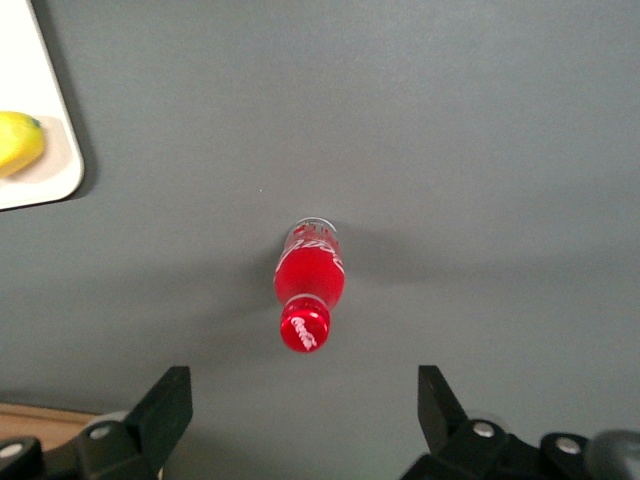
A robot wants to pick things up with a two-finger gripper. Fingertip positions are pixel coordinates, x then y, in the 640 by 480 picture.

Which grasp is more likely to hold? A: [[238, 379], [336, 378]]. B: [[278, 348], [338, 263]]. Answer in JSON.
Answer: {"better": "B", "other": "misses"}

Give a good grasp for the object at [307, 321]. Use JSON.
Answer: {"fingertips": [[265, 305], [345, 307]]}

